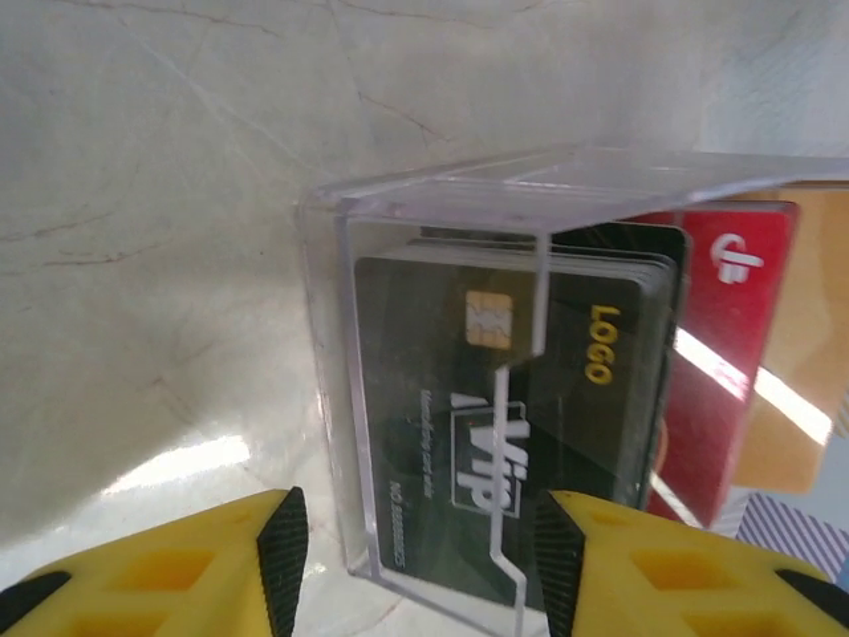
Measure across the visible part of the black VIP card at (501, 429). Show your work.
Physical size: about 6.1 cm
Edge pixels: (367, 424), (651, 436)
Apparent size = sqrt((651 - 367)^2 + (436 - 424)^2) = 284 px
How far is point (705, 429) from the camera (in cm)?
12.6
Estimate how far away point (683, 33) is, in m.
0.178
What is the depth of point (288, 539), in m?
0.082
